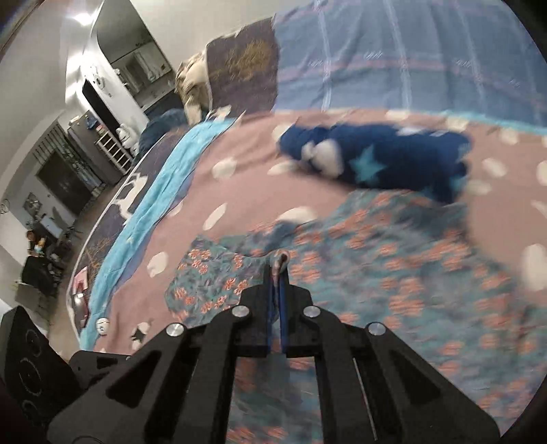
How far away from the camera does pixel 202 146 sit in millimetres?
641

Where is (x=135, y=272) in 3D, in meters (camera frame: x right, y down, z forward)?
(-0.357, 0.146, 0.445)

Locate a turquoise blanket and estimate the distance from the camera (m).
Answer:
(154, 205), 0.592 m

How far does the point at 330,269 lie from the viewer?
251mm

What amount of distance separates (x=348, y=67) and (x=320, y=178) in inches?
23.36

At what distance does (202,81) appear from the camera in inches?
39.60

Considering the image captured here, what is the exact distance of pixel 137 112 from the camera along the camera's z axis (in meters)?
2.199

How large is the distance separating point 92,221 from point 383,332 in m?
4.412

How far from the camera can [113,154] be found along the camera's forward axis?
10.311ft

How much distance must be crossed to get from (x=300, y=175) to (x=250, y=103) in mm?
716

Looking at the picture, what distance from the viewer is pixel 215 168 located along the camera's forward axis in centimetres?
58.3

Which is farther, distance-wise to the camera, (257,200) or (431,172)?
(257,200)

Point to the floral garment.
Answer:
(218, 277)

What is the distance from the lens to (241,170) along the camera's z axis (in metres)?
0.551

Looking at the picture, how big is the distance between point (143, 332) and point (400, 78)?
3.400 ft

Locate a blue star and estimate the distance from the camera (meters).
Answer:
(372, 160), 0.257 meters

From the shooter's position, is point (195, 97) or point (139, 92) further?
point (139, 92)

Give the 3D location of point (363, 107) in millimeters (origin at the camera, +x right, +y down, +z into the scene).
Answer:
(325, -395, 634)

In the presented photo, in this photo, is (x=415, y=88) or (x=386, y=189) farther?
(x=415, y=88)

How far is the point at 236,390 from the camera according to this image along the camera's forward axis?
187 mm
